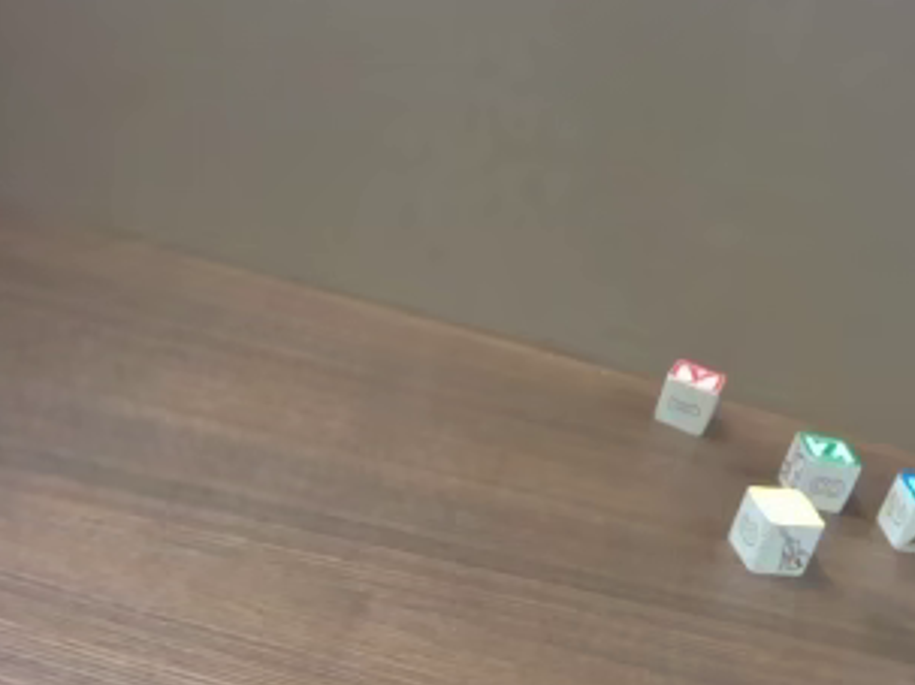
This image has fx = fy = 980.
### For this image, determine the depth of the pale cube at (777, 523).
about 45.4cm

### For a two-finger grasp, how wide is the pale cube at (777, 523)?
about 3.8cm

